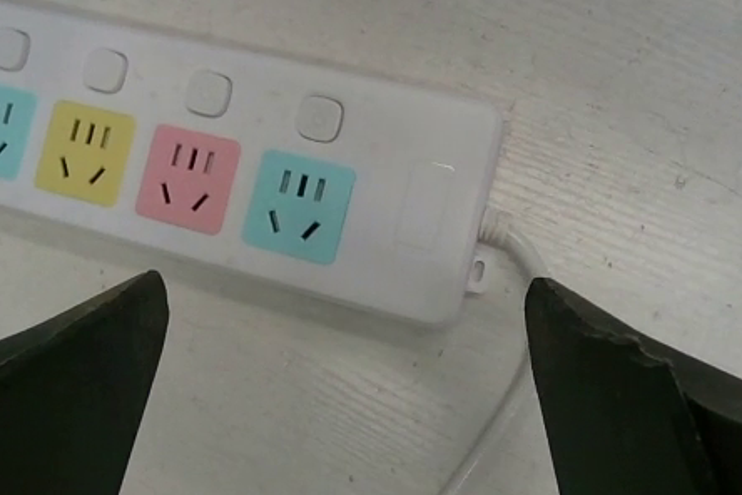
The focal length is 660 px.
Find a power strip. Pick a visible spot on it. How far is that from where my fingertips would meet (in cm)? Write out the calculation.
Where the fingertips would meet: pixel (343, 293), depth ≈ 14.9 cm
Power strip: pixel (331, 184), depth ≈ 22.4 cm
Ahead = object depth - fingertip depth = 22.4 - 14.9 = 7.5 cm
Right of the fingertips ≈ -0.7 cm
Down from the fingertips ≈ -2.9 cm
Distance = sqrt(ahead^2 + right^2 + down^2) = sqrt(7.5^2 + (-0.7)^2 + (-2.9)^2) = 8.1 cm
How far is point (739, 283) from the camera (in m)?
0.229
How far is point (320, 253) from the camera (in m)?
0.223
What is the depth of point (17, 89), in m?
0.245
